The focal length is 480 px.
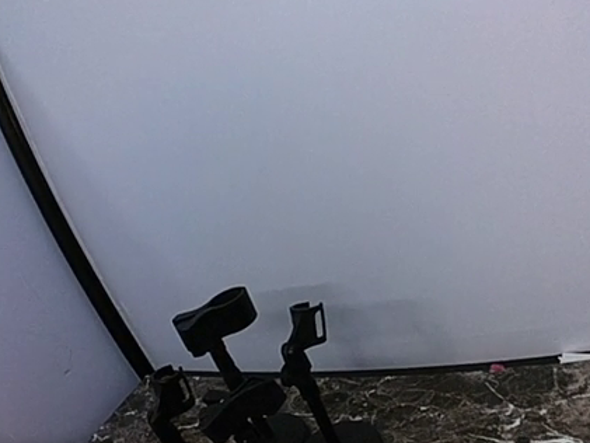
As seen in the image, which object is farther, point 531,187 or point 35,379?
point 35,379

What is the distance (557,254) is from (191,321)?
446mm

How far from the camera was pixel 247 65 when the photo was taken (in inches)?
23.08

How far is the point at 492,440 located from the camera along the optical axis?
48.6 centimetres

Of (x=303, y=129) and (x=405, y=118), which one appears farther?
(x=303, y=129)

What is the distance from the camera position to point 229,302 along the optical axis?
554mm

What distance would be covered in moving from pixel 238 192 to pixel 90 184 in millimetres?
320

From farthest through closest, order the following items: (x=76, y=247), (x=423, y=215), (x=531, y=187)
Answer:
1. (x=76, y=247)
2. (x=423, y=215)
3. (x=531, y=187)

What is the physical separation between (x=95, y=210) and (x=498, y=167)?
684mm

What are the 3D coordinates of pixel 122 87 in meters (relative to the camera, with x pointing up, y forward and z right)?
(0.205, 0.686, -0.264)

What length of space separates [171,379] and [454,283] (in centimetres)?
37.2

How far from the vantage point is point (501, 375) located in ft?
1.899

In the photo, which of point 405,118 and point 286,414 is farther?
point 286,414

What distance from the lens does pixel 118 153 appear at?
74.9 cm

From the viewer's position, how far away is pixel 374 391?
0.657 meters

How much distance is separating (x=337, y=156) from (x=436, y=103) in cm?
14.4

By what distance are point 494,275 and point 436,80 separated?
254 millimetres

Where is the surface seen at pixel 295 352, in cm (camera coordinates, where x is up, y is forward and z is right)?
(-14.1, 50.3, 0.0)

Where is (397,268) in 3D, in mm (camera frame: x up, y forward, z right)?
(-62, 629, 136)

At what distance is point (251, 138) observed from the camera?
2.075 ft

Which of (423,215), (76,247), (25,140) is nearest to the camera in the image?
(423,215)

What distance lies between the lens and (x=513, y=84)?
0.467 m

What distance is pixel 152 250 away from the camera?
817mm
